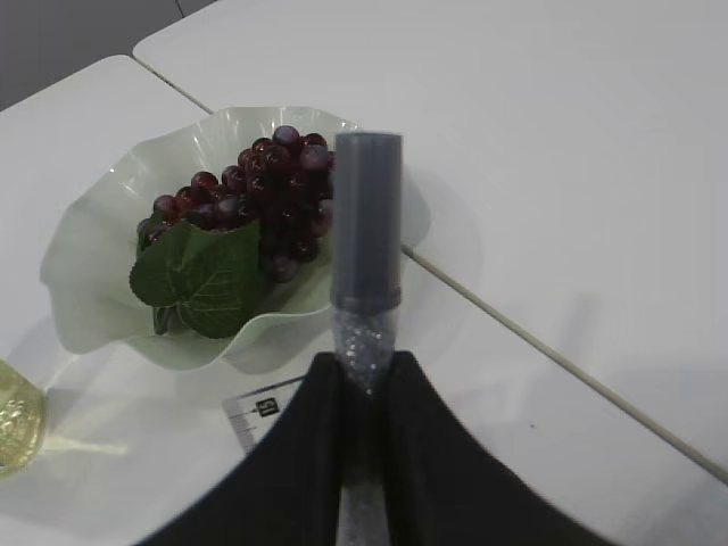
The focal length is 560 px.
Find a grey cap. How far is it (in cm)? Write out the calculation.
Location: (367, 173)
Endpoints: (366, 313), (368, 133)
Size in the image = √((368 - 366)² + (313 - 133)²) = 180 px
Physical size ≈ 3.3 cm
Distance = focal length · physical size / size in the image = 560 · 3.3 / 180 = 10.3 cm
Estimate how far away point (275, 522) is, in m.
0.064
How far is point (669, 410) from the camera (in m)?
0.262
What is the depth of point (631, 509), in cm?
23.8
